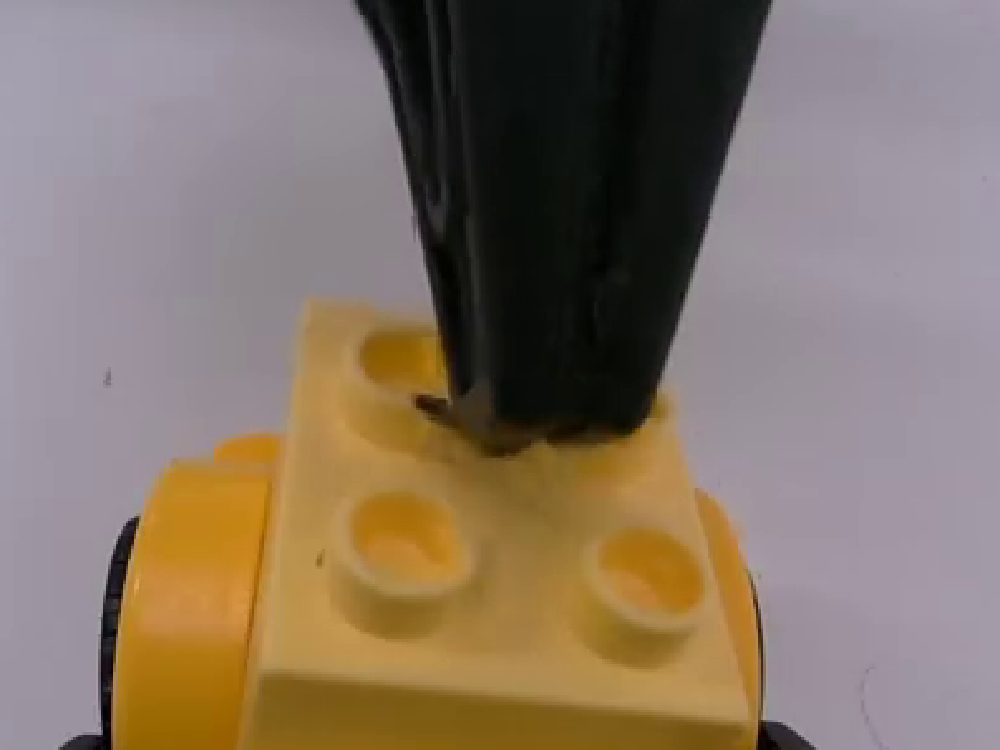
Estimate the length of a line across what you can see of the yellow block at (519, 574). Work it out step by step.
True span ≈ 3.2 cm
Edge pixels: (267, 544), (720, 598)
Span in the image = sqrt((720 - 267)^2 + (598 - 544)^2) = 456 px
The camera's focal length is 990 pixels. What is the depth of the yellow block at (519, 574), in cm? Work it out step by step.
Distance = focal length * true span / span in the image = 990 * 3.2 / 456 = 6.9 cm
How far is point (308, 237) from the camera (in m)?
0.160
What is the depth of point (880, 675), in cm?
12.0
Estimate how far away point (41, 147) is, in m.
0.167
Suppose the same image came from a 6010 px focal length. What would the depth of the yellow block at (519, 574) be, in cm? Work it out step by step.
Distance = focal length * true span / span in the image = 6010 * 3.2 / 456 = 42.2 cm
